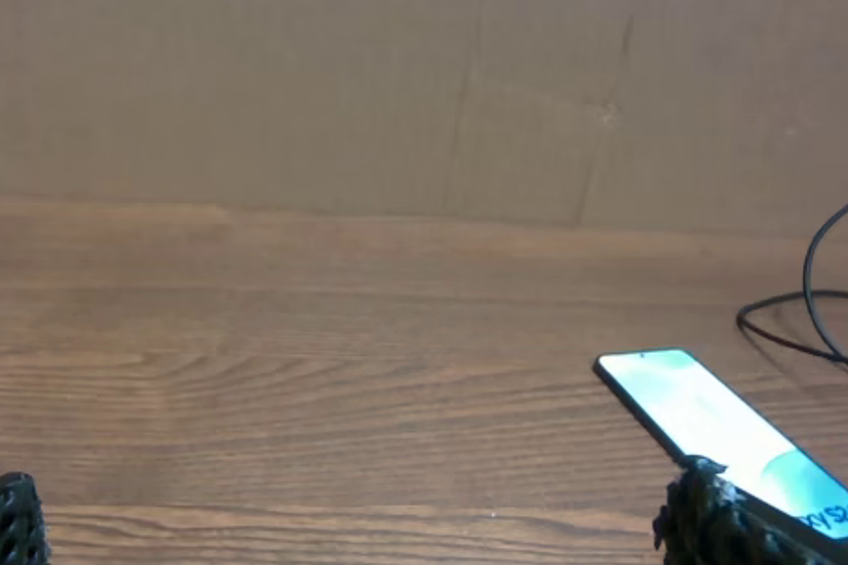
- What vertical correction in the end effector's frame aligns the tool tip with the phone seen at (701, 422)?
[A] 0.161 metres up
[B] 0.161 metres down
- [B] 0.161 metres down
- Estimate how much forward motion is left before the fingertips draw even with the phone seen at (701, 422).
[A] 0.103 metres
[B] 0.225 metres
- [B] 0.225 metres
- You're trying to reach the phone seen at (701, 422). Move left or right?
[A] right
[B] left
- [A] right
